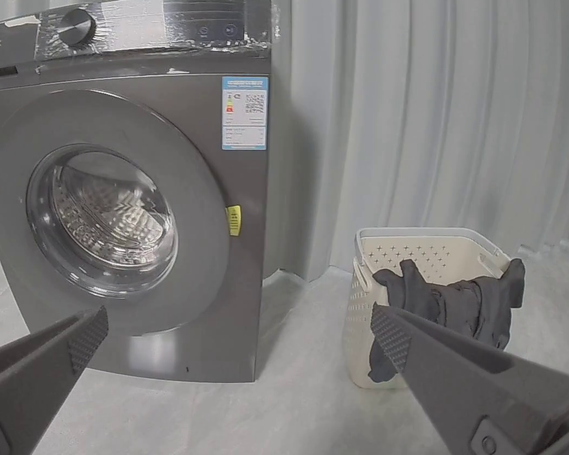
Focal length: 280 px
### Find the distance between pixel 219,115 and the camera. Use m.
It's 0.384 m away.

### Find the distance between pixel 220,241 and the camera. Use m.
It's 0.431 m away.

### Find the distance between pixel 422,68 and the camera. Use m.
It's 0.822 m away.

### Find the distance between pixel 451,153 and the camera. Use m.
It's 0.995 m away.

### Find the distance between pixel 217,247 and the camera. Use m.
It's 0.436 m away.

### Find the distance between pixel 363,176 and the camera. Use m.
It's 0.969 m away.

